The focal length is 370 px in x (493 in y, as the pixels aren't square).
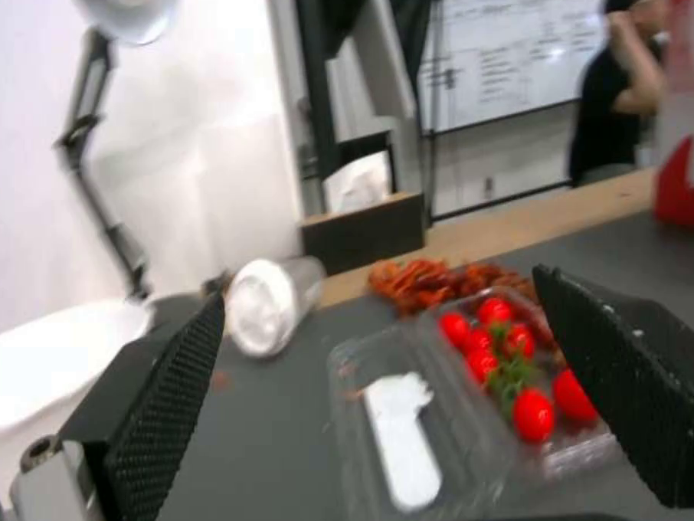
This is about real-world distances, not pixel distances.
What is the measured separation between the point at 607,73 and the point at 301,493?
2.00 metres

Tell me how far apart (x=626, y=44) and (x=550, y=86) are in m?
1.13

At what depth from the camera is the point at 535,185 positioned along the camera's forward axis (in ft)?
9.95

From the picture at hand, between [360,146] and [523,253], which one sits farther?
[360,146]

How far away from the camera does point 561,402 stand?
26.9 centimetres

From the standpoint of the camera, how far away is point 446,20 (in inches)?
97.02

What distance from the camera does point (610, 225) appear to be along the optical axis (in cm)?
57.6

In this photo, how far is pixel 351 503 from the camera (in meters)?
0.25

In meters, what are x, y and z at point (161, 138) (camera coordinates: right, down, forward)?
(-0.350, -0.172, 0.698)

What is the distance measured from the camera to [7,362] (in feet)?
1.28

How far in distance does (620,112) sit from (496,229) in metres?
1.45

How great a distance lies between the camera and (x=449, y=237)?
2.359ft

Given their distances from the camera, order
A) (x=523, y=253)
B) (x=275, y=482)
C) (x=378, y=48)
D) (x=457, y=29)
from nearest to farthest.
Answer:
1. (x=275, y=482)
2. (x=523, y=253)
3. (x=378, y=48)
4. (x=457, y=29)

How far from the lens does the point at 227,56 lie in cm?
68.5

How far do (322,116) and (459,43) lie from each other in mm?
2031

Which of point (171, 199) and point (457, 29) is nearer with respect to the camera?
point (171, 199)

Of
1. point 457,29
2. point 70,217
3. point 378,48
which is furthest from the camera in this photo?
point 457,29

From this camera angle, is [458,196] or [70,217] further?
[458,196]

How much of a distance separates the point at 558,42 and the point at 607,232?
8.453 feet

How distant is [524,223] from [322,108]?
1.511 ft

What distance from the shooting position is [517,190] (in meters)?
3.02

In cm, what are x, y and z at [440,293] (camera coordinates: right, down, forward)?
(11.6, 3.1, 47.3)

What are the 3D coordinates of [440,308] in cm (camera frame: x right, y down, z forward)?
(10.0, 3.9, 40.6)
